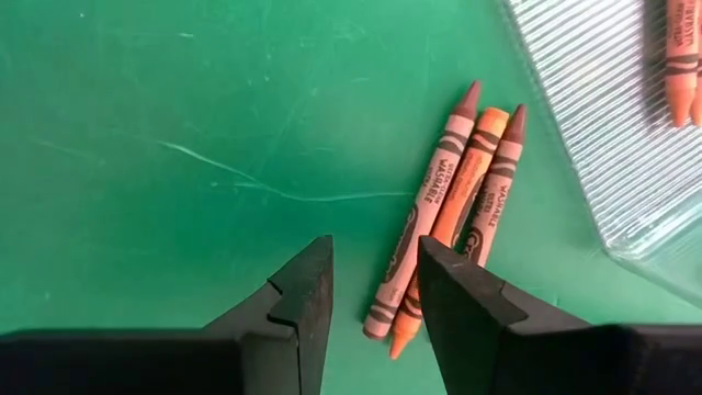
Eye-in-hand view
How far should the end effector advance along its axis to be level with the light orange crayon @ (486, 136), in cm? approximately 2.1 cm
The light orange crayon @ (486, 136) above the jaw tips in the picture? yes
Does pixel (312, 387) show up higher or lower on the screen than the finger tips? lower
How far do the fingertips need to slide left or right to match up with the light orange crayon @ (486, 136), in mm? 35 mm right
